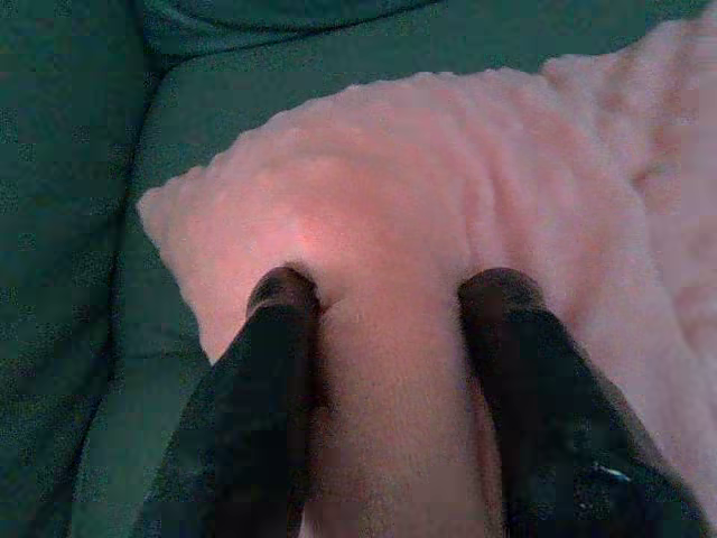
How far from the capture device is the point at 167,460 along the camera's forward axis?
0.057 m

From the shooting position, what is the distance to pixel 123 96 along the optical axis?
0.308 m

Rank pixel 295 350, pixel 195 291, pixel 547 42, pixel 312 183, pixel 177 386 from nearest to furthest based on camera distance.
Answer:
1. pixel 295 350
2. pixel 312 183
3. pixel 195 291
4. pixel 177 386
5. pixel 547 42

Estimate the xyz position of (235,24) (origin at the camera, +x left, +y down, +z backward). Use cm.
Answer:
(9.5, -18.2, -33.4)

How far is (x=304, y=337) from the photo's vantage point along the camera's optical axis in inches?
2.83

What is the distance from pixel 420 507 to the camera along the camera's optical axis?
0.061 meters

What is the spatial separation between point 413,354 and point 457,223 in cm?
4.1

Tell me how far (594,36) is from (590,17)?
0.095 ft

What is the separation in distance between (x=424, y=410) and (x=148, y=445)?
17.3 cm

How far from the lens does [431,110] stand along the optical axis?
12.8cm

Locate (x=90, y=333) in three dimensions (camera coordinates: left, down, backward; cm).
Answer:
(13.8, 3.3, -22.6)

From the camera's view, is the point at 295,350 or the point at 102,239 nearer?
the point at 295,350

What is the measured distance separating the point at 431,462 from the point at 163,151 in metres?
0.300

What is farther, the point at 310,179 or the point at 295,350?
the point at 310,179

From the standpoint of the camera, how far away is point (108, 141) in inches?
10.99

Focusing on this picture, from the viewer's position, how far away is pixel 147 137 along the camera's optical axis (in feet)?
1.039

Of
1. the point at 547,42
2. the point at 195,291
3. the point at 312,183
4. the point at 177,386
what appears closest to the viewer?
the point at 312,183

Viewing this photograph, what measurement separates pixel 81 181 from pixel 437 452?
0.258m

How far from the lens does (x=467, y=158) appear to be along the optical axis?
0.120 m

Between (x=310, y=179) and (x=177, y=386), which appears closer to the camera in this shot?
(x=310, y=179)

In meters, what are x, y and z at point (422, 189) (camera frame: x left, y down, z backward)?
(-0.014, -0.019, -0.107)

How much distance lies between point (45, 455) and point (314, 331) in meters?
0.175

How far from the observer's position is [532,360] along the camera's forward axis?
6.6cm
